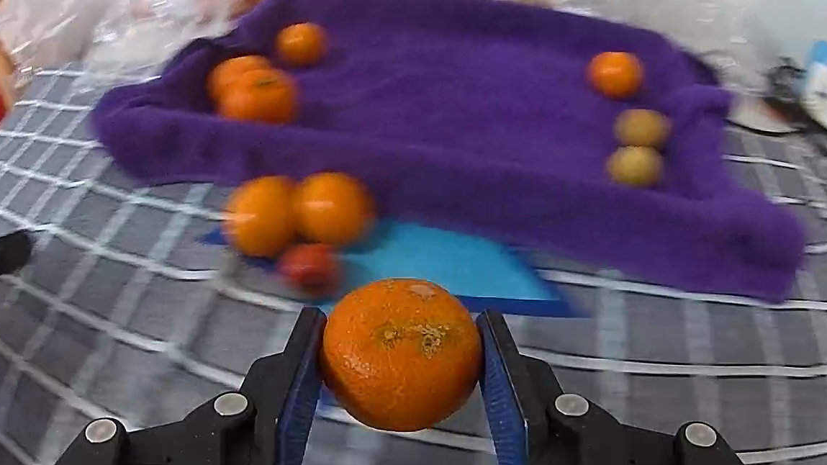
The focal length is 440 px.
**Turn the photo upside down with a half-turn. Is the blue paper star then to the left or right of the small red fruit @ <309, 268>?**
left

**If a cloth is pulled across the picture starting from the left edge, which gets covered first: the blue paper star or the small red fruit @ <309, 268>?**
the small red fruit

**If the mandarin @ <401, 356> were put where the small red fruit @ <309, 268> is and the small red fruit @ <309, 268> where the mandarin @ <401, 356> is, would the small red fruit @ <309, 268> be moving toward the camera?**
yes

